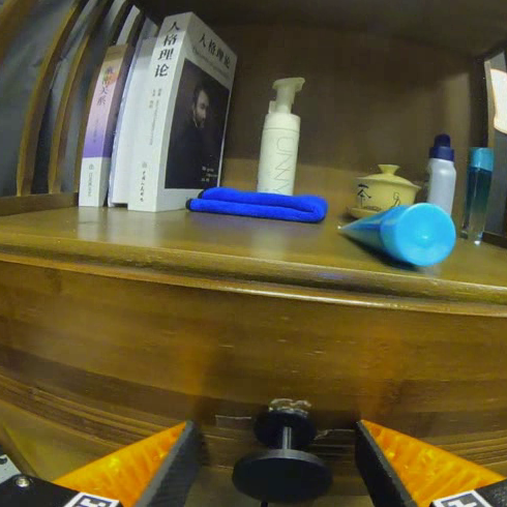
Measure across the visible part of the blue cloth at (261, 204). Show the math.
Actual span ≈ 13.6 cm
Opposite edges: (194, 198), (326, 210)
Span in the image = √((326 - 194)² + (210 - 198)²) = 133 px
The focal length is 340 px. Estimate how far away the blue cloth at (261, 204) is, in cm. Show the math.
Distance = focal length · actual span / span in the image = 340 · 13.6 / 133 = 34.8 cm
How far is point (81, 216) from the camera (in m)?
0.23
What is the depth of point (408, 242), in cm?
14.5
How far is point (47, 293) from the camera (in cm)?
13.4
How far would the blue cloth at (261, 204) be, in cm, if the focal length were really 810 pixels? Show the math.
Distance = focal length · actual span / span in the image = 810 · 13.6 / 133 = 82.8 cm
